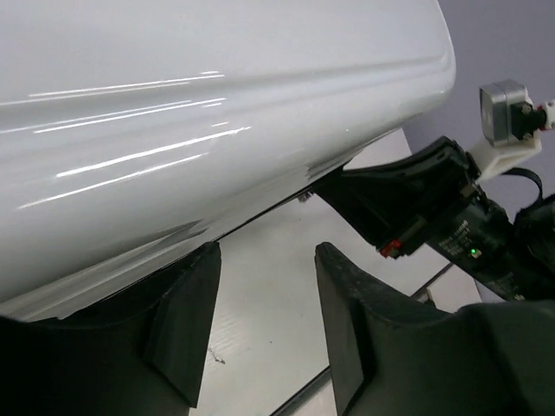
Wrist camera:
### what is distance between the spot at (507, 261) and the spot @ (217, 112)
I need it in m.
0.266

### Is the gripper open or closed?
It's open.

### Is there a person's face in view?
No, there isn't.

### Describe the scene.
A large, glossy white object with rounded edges fills the upper left, with streaks of light reflected on it. Two dark gripper fingers reach up from the bottom edge over a pale surface. On the right, another black robotic gripper with a small camera-like device mounted on it reaches toward the white object.

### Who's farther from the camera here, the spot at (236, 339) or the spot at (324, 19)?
spot at (236, 339)

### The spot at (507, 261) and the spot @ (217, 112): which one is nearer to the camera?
spot @ (217, 112)

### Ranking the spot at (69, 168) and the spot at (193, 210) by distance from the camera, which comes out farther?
spot at (193, 210)

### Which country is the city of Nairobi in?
Nairobi is in Kenya.

